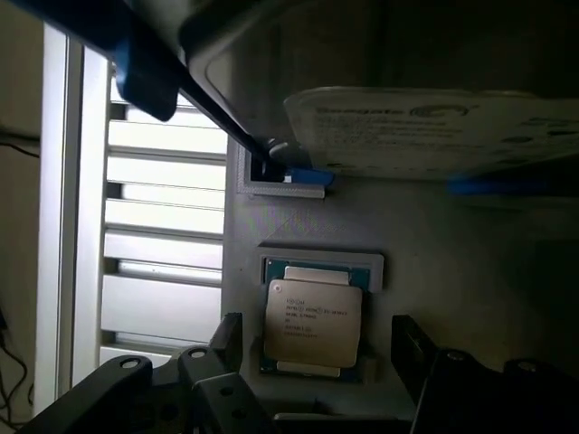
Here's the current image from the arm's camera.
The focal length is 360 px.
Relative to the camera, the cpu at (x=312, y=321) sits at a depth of 15.7 cm.
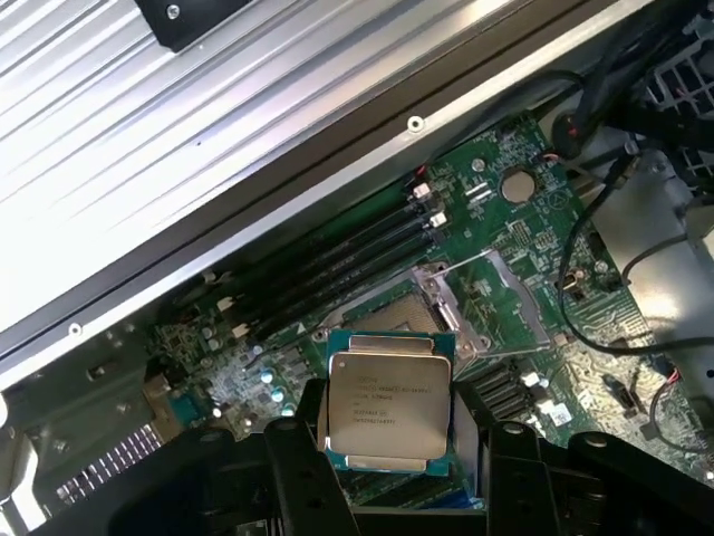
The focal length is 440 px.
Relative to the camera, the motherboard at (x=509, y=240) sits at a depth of 28.2 cm.
